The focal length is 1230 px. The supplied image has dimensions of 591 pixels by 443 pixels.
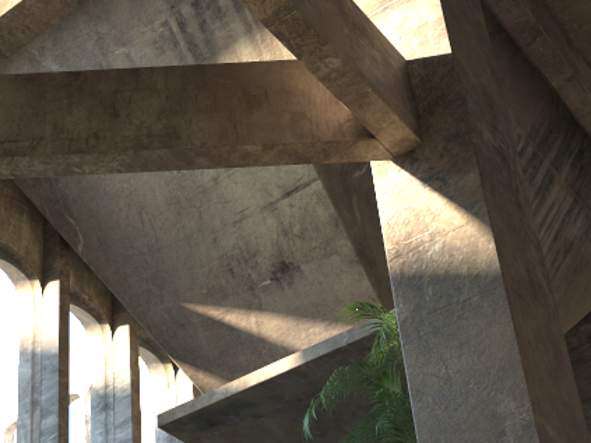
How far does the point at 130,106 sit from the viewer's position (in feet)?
23.4

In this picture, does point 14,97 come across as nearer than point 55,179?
Yes

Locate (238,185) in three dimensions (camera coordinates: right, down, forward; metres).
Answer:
(-0.48, -0.30, 10.38)

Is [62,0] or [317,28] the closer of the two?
[317,28]

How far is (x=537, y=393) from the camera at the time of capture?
602 cm

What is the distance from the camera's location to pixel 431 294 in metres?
6.57

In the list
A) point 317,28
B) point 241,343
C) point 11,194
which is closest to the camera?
point 317,28

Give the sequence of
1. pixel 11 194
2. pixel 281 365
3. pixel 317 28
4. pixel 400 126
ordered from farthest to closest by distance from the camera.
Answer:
pixel 11 194 > pixel 281 365 > pixel 400 126 > pixel 317 28

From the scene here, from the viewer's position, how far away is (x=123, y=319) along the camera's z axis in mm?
11716

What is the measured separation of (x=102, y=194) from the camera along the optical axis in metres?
10.9

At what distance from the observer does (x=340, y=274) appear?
33.1 feet

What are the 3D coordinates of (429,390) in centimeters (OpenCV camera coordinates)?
(68, 85, 627)

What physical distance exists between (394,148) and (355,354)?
2896 millimetres

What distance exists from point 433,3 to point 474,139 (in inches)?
43.0

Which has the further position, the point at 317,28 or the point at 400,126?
the point at 400,126

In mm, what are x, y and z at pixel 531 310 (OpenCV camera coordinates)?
(1207, 470, 6521)

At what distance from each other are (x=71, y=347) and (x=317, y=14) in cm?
5721

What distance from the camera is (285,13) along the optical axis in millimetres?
6282

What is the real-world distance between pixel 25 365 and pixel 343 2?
4285cm

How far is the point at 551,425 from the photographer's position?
19.7ft

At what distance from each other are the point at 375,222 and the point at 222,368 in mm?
1791

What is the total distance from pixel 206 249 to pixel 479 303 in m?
4.52

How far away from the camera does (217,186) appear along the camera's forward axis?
10.5 meters
